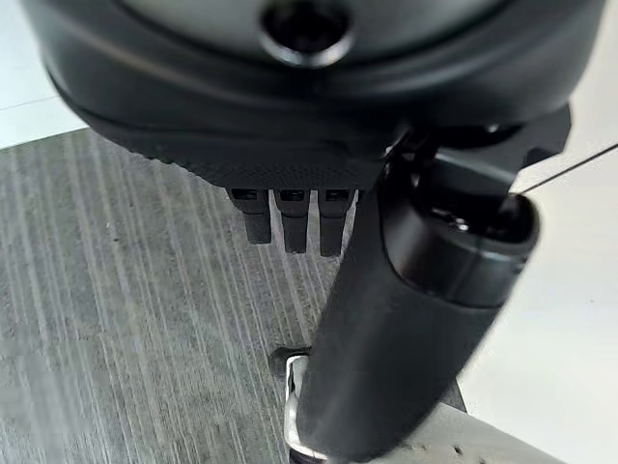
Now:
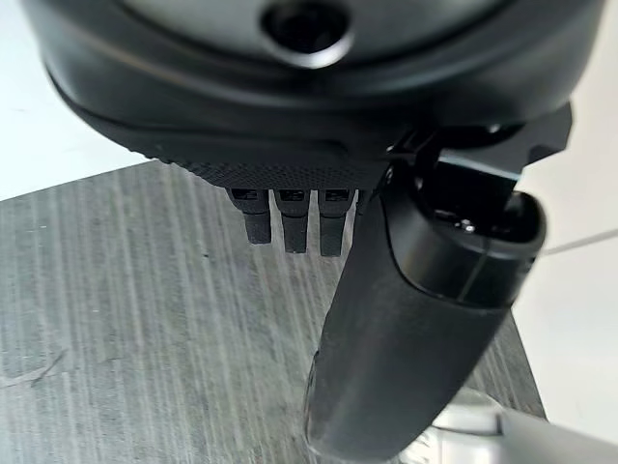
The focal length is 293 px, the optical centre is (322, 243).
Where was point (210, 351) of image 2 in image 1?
[123, 343]
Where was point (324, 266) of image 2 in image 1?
[247, 248]
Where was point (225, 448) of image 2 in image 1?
[145, 442]
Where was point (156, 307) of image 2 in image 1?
[61, 298]
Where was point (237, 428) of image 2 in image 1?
[156, 421]
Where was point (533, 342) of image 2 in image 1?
hidden
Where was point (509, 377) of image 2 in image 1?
hidden
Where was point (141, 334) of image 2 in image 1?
[45, 328]
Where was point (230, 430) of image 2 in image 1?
[149, 424]
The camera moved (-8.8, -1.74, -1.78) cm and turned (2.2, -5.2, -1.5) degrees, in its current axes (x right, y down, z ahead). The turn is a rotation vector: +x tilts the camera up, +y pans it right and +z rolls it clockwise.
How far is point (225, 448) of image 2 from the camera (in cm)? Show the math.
Match in image 1: (145, 442)
Lens distortion: small
With the camera's turn undone = (145, 442) rotated by (-2.2, 5.2, 1.5) degrees = (170, 444)
Shift in x = 170 − 225 = -55 px
Pixels from centre = 170 − 322 = -152 px
Depth = (focal length × move right − pixels from centre × move ahead) ÷ shift = (293 × (-8.8) − (-152) × (-1.78)) ÷ (-55) = (-2578.4 − 270.56) ÷ (-55) = -2848.96 ÷ (-55) = 51.8 cm
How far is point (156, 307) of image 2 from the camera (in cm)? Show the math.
Match in image 1: (61, 298)
Lens distortion: small
With the camera's turn undone = (61, 298) rotated by (-2.2, 5.2, 1.5) degrees = (102, 299)
Shift in x = 102 − 156 = -54 px
Pixels from centre = 102 − 322 = -220 px
Depth = (focal length × move right − pixels from centre × move ahead) ÷ shift = (293 × (-8.8) − (-220) × (-1.78)) ÷ (-54) = (-2578.4 − 391.6) ÷ (-54) = -2970 ÷ (-54) = 55.0 cm
